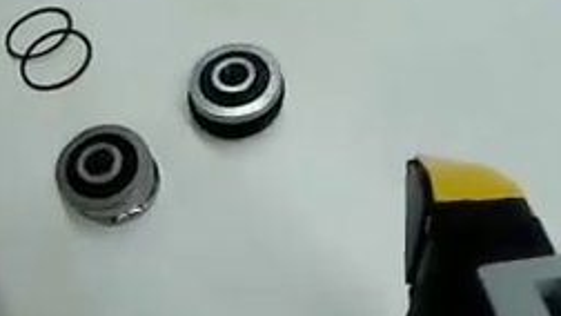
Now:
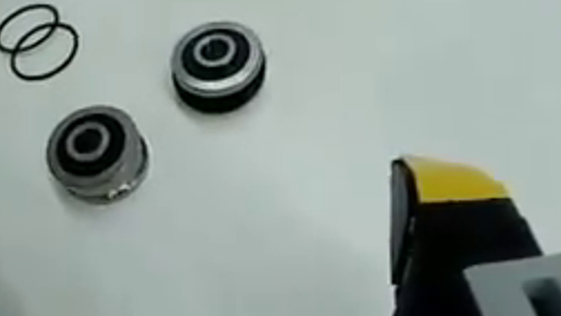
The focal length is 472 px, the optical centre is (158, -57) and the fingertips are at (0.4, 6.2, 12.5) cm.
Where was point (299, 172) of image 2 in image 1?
[313, 202]
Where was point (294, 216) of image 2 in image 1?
[306, 247]
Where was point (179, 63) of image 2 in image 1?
[195, 86]
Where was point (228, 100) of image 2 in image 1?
[245, 126]
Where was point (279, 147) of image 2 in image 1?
[295, 173]
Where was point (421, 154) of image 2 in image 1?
[436, 155]
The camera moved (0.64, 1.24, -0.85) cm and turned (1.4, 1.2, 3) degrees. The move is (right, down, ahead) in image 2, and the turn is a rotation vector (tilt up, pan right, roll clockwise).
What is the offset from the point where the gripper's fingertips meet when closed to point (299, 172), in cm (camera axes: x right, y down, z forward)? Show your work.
In image 1: (313, 202)
Lens distortion: too large to triangulate
Depth by eye: about 16.7 cm
Right of the camera: about 5.6 cm
Down from the camera: about 9.1 cm
From the fingertips = (right, down, depth) - fingertips = (5.6, 9.1, 16.7) - (0.4, 6.2, 12.5) = (5.2, 2.9, 4.2) cm
Between the fingers? no
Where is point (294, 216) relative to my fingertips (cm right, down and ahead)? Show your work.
In image 1: (306, 247)
Lens distortion: too large to triangulate
Depth by eye: about 15.2 cm
Right of the camera: about 5.1 cm
Down from the camera: about 10.4 cm
From the fingertips = (right, down, depth) - fingertips = (5.1, 10.4, 15.2) - (0.4, 6.2, 12.5) = (4.7, 4.2, 2.7) cm
Between the fingers? no
